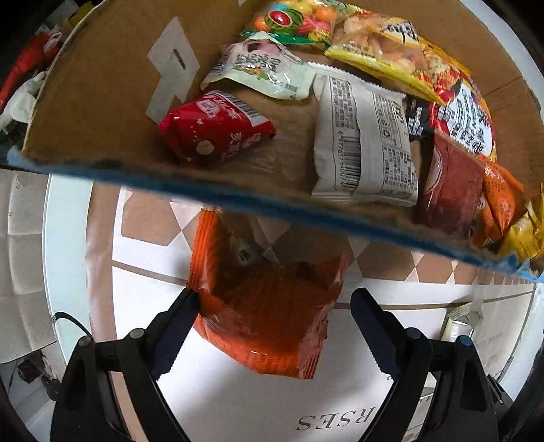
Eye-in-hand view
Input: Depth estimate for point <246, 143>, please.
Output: 10.6 cm
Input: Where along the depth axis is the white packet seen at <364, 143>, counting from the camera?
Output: 9.9 cm
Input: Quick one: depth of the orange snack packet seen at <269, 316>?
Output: 8.7 cm
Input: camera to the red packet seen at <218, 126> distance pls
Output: 8.4 cm
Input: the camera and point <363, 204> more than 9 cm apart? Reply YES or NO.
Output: YES
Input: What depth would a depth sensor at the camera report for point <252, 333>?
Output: 8.4 cm
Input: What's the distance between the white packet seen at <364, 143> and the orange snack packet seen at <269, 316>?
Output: 10.0 cm
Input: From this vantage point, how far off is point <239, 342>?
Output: 8.6 cm
